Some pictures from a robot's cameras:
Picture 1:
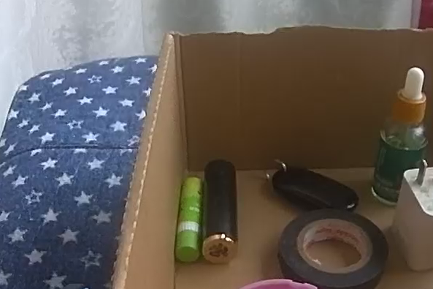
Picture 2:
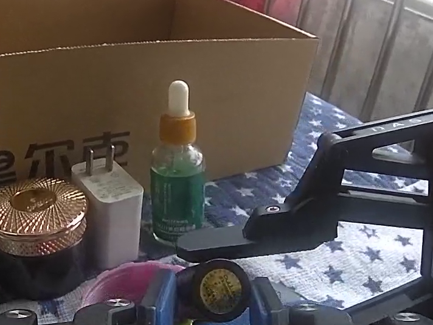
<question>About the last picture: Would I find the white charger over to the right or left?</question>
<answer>left</answer>
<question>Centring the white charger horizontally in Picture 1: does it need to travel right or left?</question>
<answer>left</answer>
